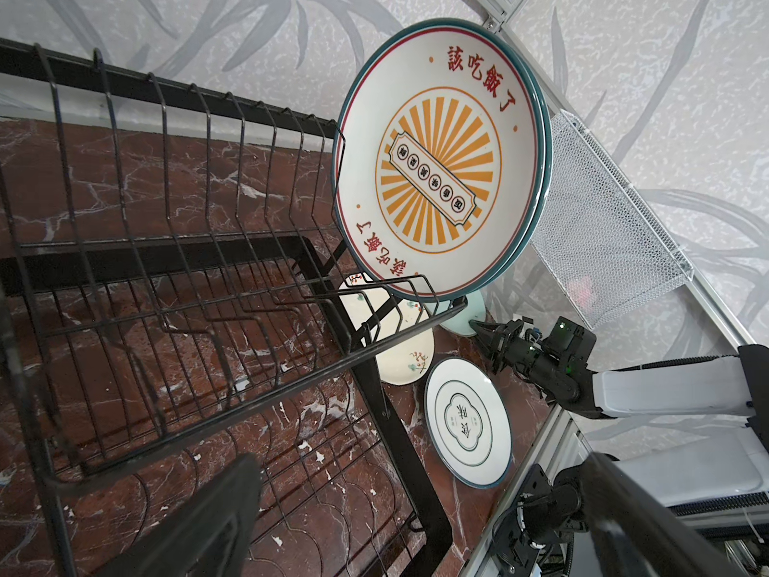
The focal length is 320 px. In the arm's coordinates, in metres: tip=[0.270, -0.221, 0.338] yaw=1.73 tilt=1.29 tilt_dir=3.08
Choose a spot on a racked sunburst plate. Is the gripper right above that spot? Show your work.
Racked sunburst plate: at (440, 151)
Where the gripper would land: (199, 561)
Gap right in the picture: about 0.026 m
Gap up in the picture: about 0.232 m
Picture right, in the arm's axes = (cos(yaw), sin(yaw)) = (cos(1.73), sin(1.73)) = (-0.159, 0.987)
Picture up, in the arm's axes = (-sin(yaw), cos(yaw)) = (-0.987, -0.159)
Move = gap right * picture right + gap up * picture up = 0.026 * (-0.159, 0.987) + 0.232 * (-0.987, -0.159) = (-0.233, -0.011) m
Goal = tip + move = (0.270, -0.221) + (-0.233, -0.011) = (0.037, -0.232) m
Distance to move = sqrt((-0.233)^2 + (-0.011)^2) = 0.233 m
Lined up (within 0.02 m)? 0.233 >= 0.02, so no
